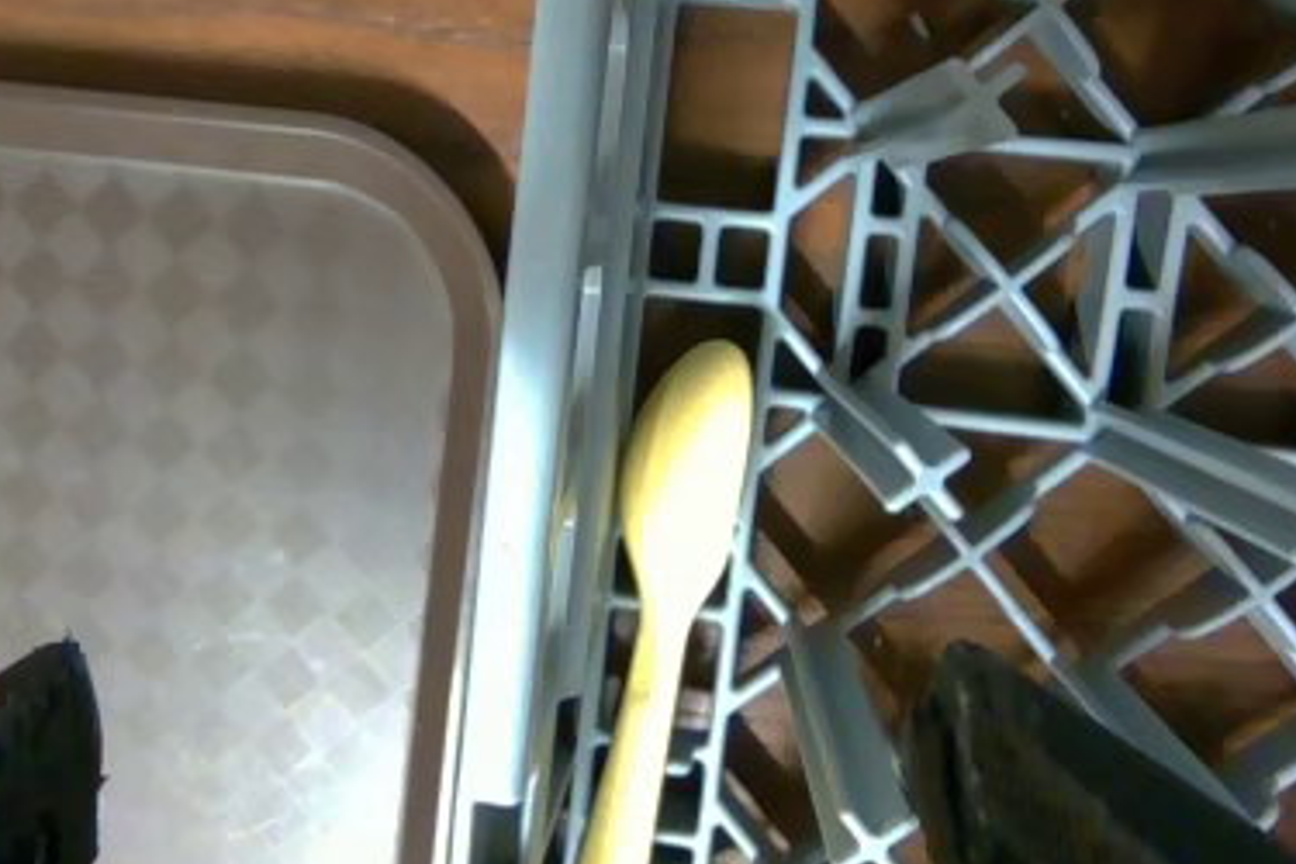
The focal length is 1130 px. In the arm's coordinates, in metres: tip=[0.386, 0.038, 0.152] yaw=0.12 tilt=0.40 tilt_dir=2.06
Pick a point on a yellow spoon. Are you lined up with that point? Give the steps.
Yellow spoon: at (686, 468)
Going straight down, the gripper lands at: (562, 558)
Error right in the picture ≈ 0.017 m
Error up in the picture ≈ 0.002 m
Picture right, in the arm's axes = (cos(yaw), sin(yaw)) = (cos(0.12), sin(0.12)) = (0.993, 0.120)
Picture up, in the arm's axes = (-sin(yaw), cos(yaw)) = (-0.120, 0.993)
Move = error right × picture right + error up × picture up = 0.017 × (0.993, 0.120) + 0.002 × (-0.120, 0.993) = (0.017, 0.004) m
Target = tip + move = (0.386, 0.038) + (0.017, 0.004) = (0.403, 0.042) m
Length of the move = √(0.017² + 0.004²) = 0.017 m
Lined up (within 0.02 m)? 0.017 < 0.02, so yes
